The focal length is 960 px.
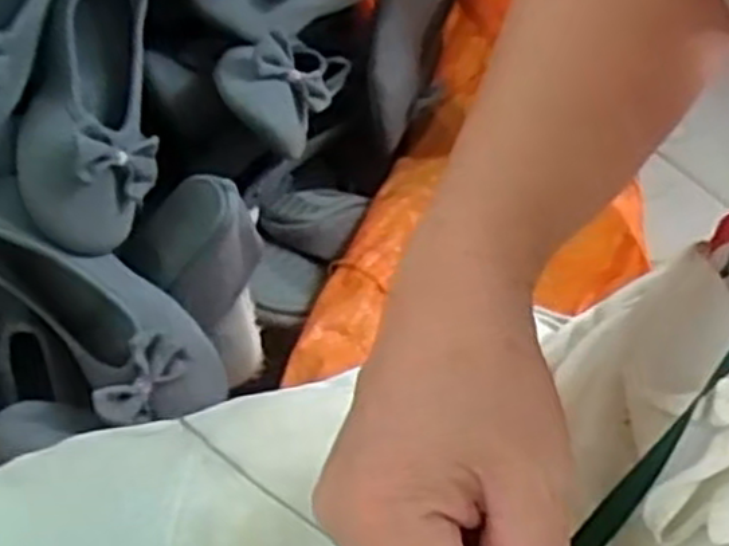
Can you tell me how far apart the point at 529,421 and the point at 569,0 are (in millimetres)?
149

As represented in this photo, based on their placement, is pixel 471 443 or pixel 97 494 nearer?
pixel 471 443

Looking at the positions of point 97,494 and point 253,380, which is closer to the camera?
point 97,494

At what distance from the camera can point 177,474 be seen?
0.40m

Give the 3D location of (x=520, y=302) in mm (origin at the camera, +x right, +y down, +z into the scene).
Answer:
(45, 9, 286)

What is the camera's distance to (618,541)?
0.32 m

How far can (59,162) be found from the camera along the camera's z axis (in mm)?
649

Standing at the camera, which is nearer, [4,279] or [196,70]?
[4,279]

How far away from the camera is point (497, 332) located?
0.28m

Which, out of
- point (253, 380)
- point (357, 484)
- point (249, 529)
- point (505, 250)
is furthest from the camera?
point (253, 380)

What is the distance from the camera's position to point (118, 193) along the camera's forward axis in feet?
2.22

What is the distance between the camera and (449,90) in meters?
0.98

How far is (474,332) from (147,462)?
0.19 m

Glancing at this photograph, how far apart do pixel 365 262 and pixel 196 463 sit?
0.41 metres

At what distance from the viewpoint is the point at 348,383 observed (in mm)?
462

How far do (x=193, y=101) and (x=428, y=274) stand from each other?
0.57m

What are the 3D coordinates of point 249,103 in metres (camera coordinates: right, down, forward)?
(-0.093, -0.136, 0.772)

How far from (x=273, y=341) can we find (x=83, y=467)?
1.180 ft

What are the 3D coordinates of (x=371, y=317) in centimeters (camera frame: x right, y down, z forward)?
(0.5, 3.5, 75.9)

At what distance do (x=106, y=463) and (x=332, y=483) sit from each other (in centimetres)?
16.7

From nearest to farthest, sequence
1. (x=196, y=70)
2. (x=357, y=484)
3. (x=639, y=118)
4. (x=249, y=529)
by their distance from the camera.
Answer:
(x=357, y=484)
(x=639, y=118)
(x=249, y=529)
(x=196, y=70)

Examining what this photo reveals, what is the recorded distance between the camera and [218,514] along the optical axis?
38.2 cm

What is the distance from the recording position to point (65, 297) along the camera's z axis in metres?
0.67
